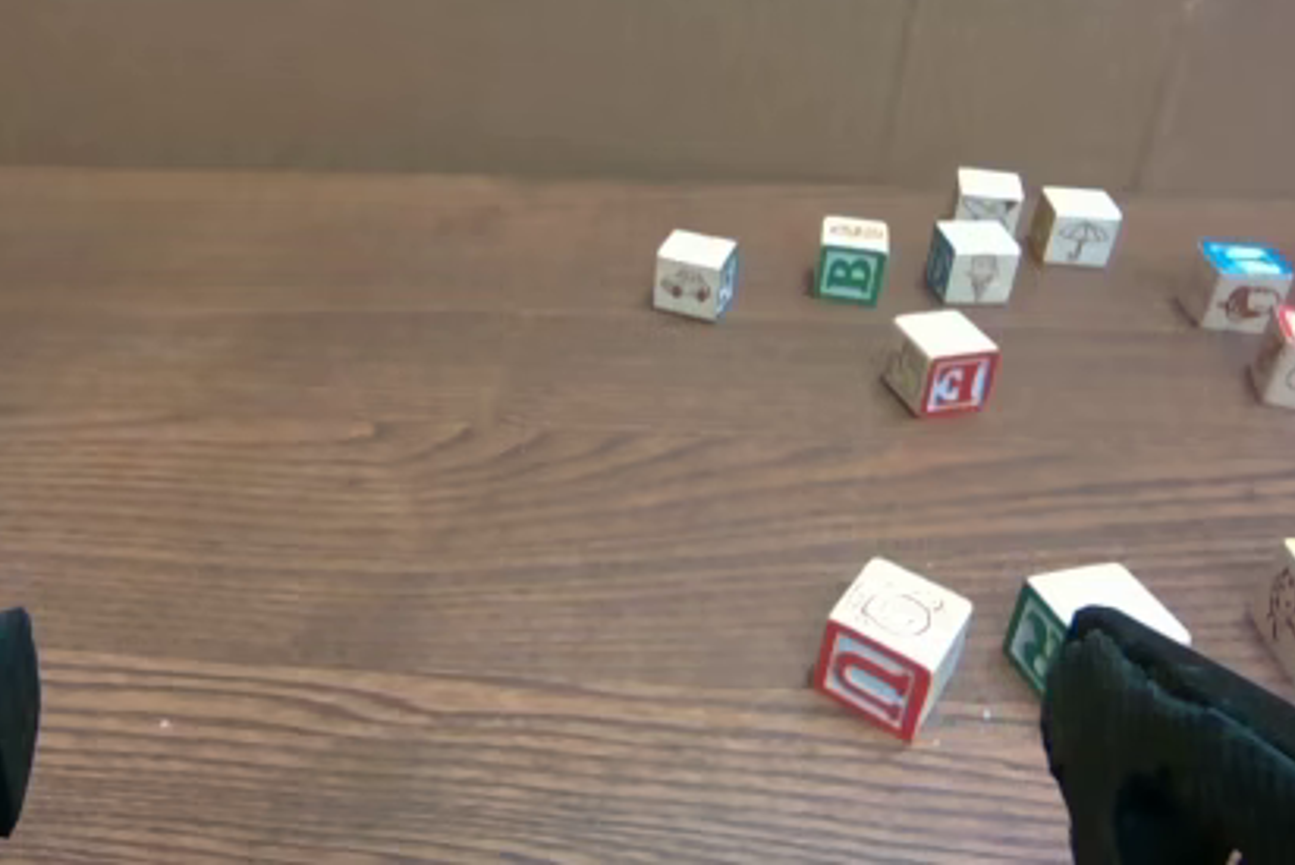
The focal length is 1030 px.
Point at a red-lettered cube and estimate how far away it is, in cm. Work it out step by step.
Location: (894, 640)
Edge pixels: (857, 712), (923, 580)
Size in pixels = sqrt((923 - 857)^2 + (712 - 580)^2) = 148 px
Actual size: about 4.1 cm
Depth = focal length * actual size / size in pixels = 1030 * 4.1 / 148 = 28.5 cm
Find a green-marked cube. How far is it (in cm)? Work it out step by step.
Location: (853, 237)
Edge pixels: (847, 299), (858, 221)
Size in pixels = sqrt((858 - 847)^2 + (299 - 221)^2) = 79 px
Actual size: about 3.7 cm
Depth = focal length * actual size / size in pixels = 1030 * 3.7 / 79 = 48.2 cm
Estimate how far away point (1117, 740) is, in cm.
8.2
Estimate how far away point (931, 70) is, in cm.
57.7
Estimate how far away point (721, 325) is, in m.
0.470
